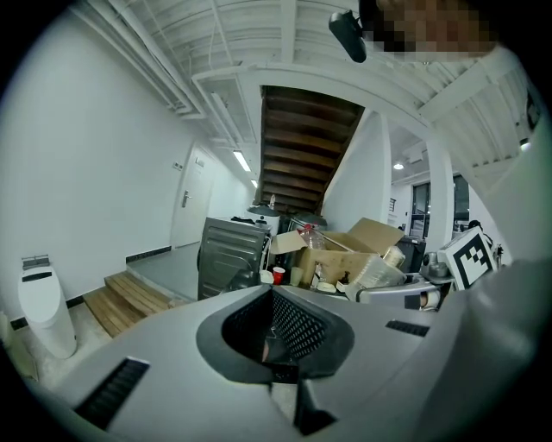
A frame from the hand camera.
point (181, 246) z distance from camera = 2.3 metres.
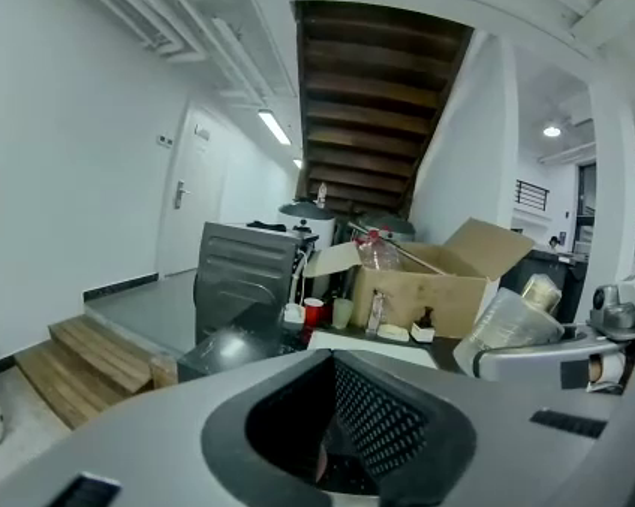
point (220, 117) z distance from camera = 2.7 metres.
